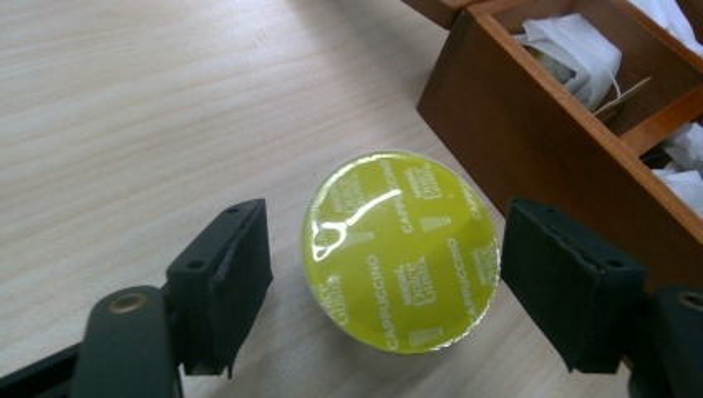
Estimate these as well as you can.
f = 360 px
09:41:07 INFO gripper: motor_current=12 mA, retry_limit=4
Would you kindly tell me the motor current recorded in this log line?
12 mA
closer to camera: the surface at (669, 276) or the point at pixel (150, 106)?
the surface at (669, 276)
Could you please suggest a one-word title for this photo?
Gripping
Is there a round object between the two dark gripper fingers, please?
Yes, there is a round object between the two fingers.
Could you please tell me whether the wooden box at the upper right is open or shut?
It is open
